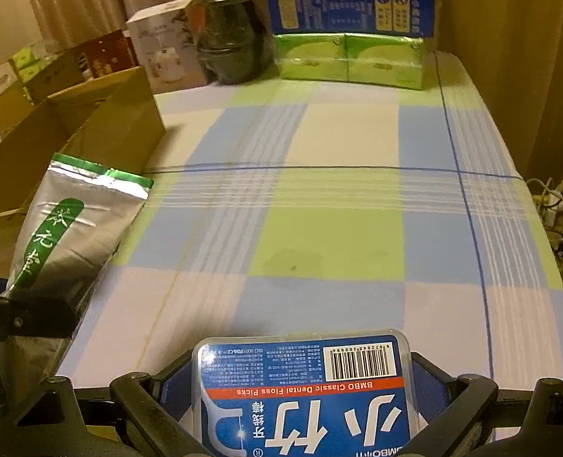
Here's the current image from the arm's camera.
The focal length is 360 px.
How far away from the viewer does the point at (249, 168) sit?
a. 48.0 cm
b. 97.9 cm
a
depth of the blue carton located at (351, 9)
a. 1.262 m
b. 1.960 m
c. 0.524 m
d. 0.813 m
c
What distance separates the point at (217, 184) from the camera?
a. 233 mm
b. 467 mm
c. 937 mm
b
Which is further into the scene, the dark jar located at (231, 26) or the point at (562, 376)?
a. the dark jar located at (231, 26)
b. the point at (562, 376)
a
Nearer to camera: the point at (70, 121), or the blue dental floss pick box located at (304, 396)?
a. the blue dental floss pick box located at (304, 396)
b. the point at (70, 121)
a
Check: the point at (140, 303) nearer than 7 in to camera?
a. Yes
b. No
b
